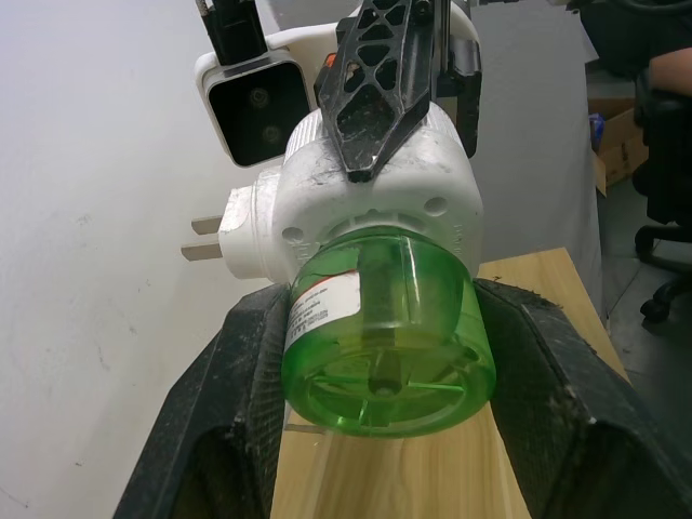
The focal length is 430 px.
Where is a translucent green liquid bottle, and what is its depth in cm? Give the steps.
Pixel: (387, 359)
Edges: (288, 332), (484, 332)
Span in the image = 484 - 288 = 196 px
Real span ~ 3.6 cm
Distance from the camera = focal length * real span / span in the image = 430 * 3.6 / 196 = 7.9 cm
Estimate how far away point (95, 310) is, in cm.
25.9
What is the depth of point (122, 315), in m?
0.276
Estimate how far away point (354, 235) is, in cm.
8.9
